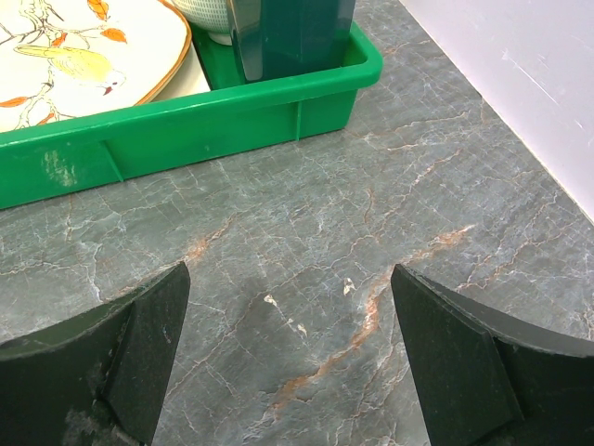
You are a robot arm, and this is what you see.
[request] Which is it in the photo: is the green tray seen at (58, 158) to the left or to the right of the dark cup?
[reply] left
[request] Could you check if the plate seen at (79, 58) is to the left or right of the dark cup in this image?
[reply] left
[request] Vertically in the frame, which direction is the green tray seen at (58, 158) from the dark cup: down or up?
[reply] down
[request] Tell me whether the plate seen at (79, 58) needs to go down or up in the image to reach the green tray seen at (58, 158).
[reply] down
